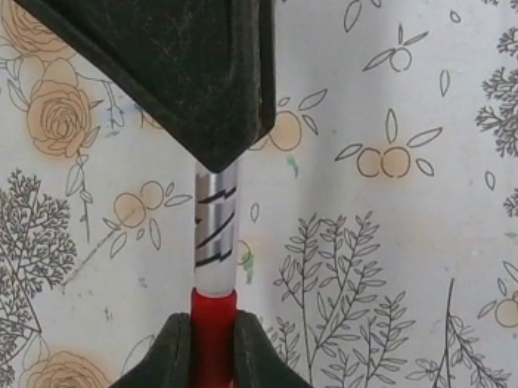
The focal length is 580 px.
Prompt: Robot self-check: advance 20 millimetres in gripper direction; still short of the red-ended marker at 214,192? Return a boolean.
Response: False

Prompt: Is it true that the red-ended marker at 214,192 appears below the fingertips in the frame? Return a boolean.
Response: False

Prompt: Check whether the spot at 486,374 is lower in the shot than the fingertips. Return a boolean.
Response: True

